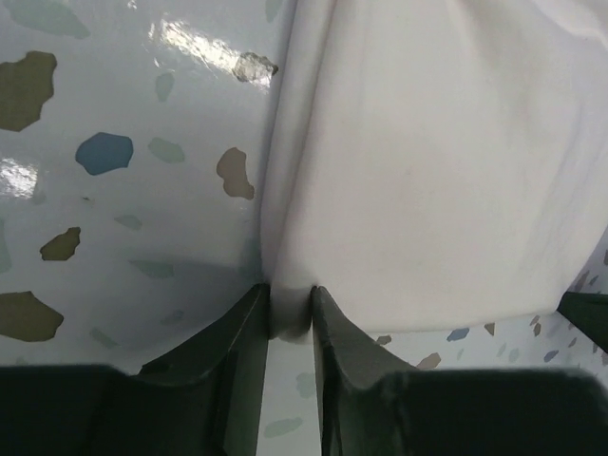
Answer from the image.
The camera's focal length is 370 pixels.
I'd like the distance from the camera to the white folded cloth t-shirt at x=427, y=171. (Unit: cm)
16.3cm
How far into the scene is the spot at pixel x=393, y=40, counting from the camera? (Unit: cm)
13.4cm
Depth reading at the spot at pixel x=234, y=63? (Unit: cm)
11.5cm
